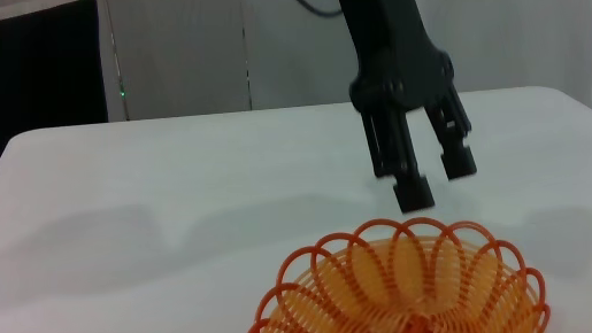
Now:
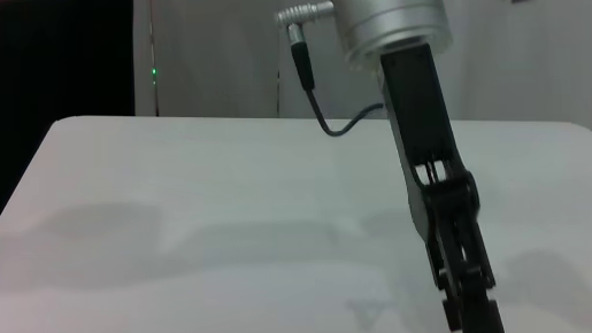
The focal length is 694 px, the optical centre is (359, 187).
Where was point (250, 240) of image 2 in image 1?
[222, 237]
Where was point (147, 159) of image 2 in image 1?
[111, 166]
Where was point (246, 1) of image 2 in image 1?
[207, 1]
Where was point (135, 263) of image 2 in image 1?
[104, 272]
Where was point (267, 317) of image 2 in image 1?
[244, 312]
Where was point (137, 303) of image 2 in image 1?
[108, 313]
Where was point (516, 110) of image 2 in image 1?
[487, 81]
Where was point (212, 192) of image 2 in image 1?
[180, 192]
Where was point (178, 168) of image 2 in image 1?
[144, 172]
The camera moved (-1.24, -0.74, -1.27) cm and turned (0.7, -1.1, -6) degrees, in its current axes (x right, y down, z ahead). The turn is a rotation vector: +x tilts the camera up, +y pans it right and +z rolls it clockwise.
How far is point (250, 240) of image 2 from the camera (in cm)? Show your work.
In image 1: (222, 237)
Lens distortion: small
Without the rotation = (222, 237) rotated by (-0.7, 1.1, 6) degrees = (231, 231)
Disparity in x = 231 - 250 = -19 px
Pixels from centre = 231 - 359 = -128 px
Depth = (focal length * move right - pixels from centre * move ahead) / disparity = (694 * (-1.24) - (-128) * (-1.27)) / (-19) = (-860.56 - 162.56) / (-19) = -1023.12 / (-19) = 53.8 cm
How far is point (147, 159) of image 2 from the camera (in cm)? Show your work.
In image 1: (111, 166)
Lens distortion: small
Without the rotation = (111, 166) rotated by (-0.7, 1.1, 6) degrees = (129, 150)
Disparity in x = 129 - 147 = -18 px
Pixels from centre = 129 - 359 = -230 px
Depth = (focal length * move right - pixels from centre * move ahead) / disparity = (694 * (-1.24) - (-230) * (-1.27)) / (-18) = (-860.56 - 292.1) / (-18) = -1152.66 / (-18) = 64.0 cm
